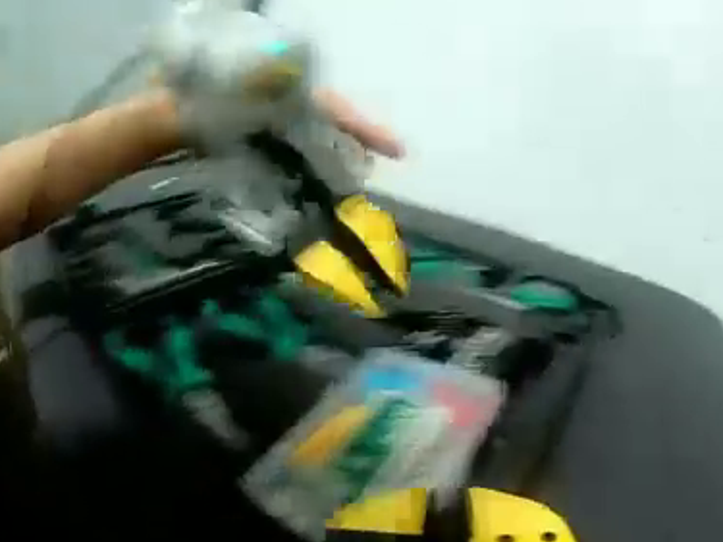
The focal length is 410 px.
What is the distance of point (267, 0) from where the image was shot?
3.215 feet

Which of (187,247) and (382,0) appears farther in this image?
(382,0)

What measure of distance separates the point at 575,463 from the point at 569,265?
399 mm

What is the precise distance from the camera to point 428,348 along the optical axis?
27.6 cm

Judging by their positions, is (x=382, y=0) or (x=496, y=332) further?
(x=382, y=0)

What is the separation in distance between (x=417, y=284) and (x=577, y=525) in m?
0.25

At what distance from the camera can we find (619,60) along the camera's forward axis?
1.558ft

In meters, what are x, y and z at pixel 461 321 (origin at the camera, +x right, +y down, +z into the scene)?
(0.079, 0.040, 0.316)

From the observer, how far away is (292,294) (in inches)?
13.13

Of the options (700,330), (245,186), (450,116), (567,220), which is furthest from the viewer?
(450,116)

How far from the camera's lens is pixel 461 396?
22.1cm

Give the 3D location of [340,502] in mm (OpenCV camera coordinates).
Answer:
(-13, 99, 157)

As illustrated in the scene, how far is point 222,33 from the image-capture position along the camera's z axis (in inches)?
6.68

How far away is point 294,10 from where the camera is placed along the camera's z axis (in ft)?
2.99

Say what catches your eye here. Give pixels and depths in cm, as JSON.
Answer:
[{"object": "plastic parts box", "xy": [369, 431], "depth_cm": 19.8}]

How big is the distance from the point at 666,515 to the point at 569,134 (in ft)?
1.89

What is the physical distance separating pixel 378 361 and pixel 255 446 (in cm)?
9.9

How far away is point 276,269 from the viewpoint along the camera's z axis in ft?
1.24
